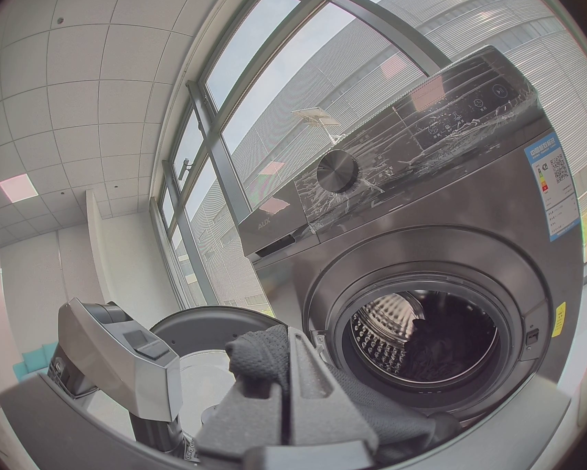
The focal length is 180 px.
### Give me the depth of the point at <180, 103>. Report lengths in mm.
1693 millimeters

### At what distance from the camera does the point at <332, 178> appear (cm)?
23.6 centimeters

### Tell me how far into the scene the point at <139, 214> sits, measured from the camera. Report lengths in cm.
315.5 centimeters

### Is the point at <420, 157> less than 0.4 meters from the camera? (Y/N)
Y

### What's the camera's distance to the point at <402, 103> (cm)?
17.2 centimeters

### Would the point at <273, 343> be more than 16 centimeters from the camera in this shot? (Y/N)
N

